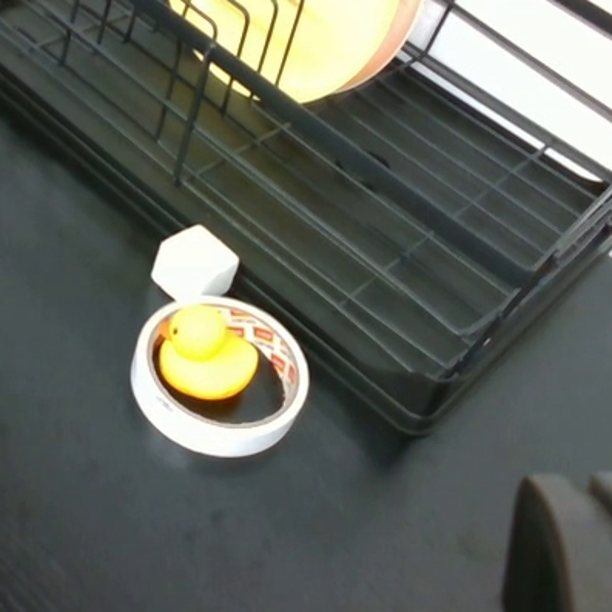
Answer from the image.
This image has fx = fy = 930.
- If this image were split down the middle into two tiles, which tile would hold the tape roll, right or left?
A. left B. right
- A. left
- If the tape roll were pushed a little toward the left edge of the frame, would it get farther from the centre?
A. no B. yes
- B. yes
